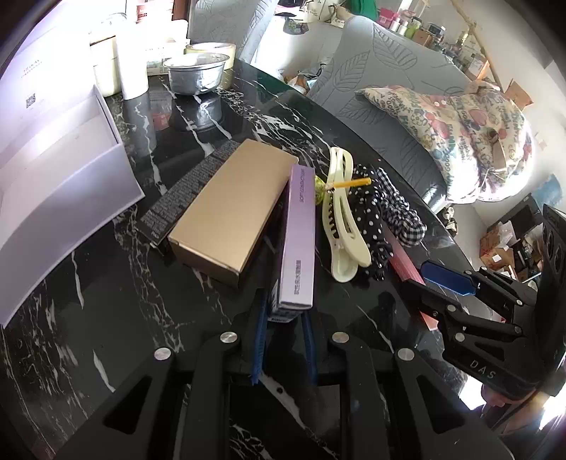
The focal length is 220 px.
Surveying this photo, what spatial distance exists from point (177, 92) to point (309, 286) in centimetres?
31.3

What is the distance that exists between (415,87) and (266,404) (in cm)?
54.0

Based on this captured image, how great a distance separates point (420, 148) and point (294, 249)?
392 mm

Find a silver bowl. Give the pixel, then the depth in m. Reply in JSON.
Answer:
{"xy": [194, 72], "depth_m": 0.203}

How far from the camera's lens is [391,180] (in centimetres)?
23.7

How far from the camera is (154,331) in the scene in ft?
0.365

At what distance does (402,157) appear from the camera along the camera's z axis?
0.361m

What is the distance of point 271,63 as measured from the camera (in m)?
1.528

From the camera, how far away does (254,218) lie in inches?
4.79

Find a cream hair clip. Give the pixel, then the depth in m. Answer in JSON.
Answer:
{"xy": [341, 226], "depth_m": 0.152}

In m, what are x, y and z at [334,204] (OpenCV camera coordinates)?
(0.041, -0.028, 0.165)

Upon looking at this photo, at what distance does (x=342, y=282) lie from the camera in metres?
0.156

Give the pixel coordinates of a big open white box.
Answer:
[53, 184]

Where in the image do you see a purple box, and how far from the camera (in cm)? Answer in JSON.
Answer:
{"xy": [299, 233], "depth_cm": 11.0}

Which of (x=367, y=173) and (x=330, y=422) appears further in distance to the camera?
(x=367, y=173)

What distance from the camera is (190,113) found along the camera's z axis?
222 mm

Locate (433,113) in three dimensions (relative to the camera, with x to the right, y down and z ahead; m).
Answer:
(0.250, -0.207, 0.246)

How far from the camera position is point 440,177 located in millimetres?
317

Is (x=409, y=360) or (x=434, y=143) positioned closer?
(x=409, y=360)

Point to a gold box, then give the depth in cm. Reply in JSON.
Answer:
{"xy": [230, 209], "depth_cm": 12.1}

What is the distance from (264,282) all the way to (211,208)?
0.060 meters

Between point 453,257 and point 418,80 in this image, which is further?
point 418,80
